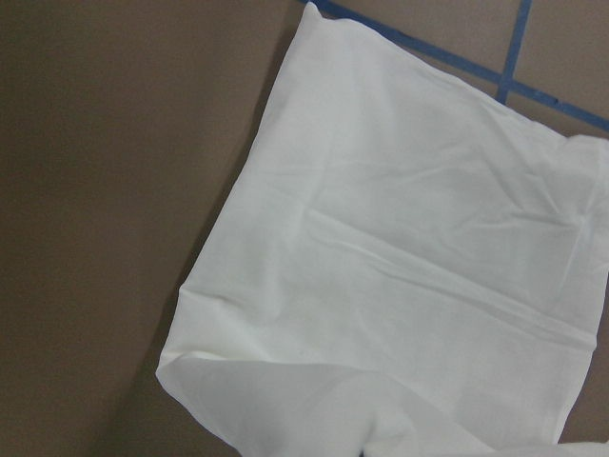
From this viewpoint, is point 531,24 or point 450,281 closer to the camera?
point 450,281

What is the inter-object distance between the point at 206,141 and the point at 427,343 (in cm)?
23.2

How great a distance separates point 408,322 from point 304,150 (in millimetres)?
156

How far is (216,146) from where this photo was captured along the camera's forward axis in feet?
1.08

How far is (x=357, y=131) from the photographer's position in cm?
34.1

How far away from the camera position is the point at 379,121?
34.5 centimetres

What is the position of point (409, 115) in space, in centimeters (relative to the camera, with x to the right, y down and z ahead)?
(8.3, -9.2, 35.3)

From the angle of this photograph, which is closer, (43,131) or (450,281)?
(43,131)

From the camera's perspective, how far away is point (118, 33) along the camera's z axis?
32.1 centimetres

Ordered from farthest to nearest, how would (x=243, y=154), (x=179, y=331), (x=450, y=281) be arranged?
(x=450, y=281), (x=243, y=154), (x=179, y=331)

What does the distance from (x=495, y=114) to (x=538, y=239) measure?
0.365 ft

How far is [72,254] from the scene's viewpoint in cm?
31.1

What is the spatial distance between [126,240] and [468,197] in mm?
268

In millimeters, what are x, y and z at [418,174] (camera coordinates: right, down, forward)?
(90, -45, 352)

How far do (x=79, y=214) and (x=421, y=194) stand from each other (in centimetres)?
25.6

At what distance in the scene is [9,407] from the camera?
0.988 feet

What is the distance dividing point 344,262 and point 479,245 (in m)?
0.12

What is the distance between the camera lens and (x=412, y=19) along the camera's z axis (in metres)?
0.36

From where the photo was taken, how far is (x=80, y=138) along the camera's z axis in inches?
12.45

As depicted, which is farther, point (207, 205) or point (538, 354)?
point (538, 354)

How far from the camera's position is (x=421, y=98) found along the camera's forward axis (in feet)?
1.18

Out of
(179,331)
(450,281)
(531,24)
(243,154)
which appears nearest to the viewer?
(179,331)

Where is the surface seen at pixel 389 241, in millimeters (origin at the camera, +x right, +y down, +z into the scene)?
(66, 8, 344)
